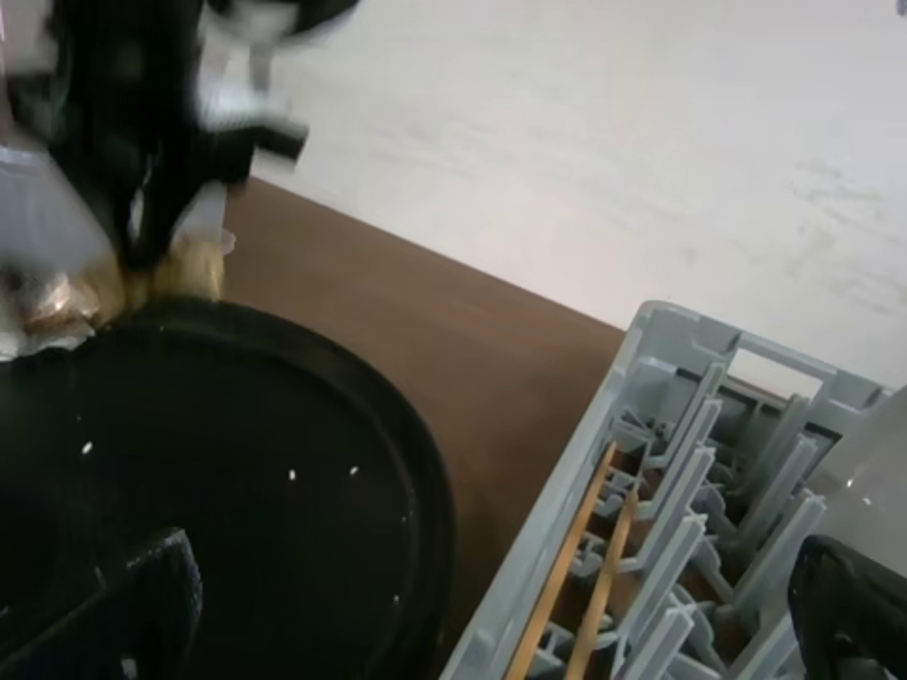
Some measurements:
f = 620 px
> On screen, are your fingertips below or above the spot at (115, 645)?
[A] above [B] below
A
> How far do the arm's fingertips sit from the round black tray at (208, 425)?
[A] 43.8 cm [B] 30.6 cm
B
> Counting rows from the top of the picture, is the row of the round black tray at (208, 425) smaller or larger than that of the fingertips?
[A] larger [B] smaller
B
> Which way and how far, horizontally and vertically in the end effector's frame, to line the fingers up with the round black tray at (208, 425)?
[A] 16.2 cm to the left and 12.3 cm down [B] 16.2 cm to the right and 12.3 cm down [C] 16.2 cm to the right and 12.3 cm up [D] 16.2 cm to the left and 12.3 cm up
A
